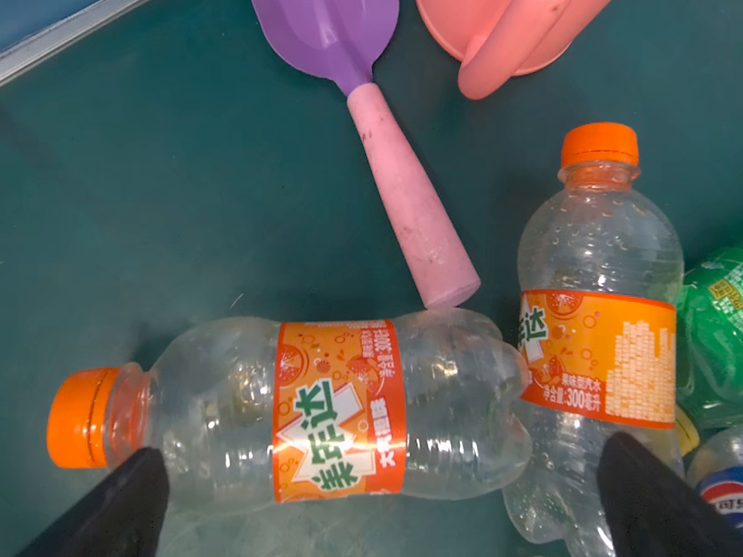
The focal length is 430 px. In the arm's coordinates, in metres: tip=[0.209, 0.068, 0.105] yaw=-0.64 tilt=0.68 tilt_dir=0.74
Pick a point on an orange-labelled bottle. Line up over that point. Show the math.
Orange-labelled bottle: pixel (335, 411)
Going straight down, the gripper lands at: (351, 424)
Offset right in the image ≈ -0.005 m
Offset up in the image ≈ 0.004 m
Image right, in the arm's axes = (cos(yaw), sin(yaw)) = (cos(-0.64), sin(-0.64)) = (0.802, -0.597)
Image up, in the arm's axes = (-sin(yaw), cos(yaw)) = (0.597, 0.802)
Move = offset right * image right + offset up * image up = -0.005 * (0.802, -0.597) + 0.004 * (0.597, 0.802) = (-0.002, 0.006) m
New position = tip + move = (0.209, 0.068) + (-0.002, 0.006) = (0.207, 0.074) m
Distance to move = sqrt((-0.002)^2 + 0.006^2) = 0.006 m
Already lined up (within 0.02 m)? 0.006 < 0.02, so yes
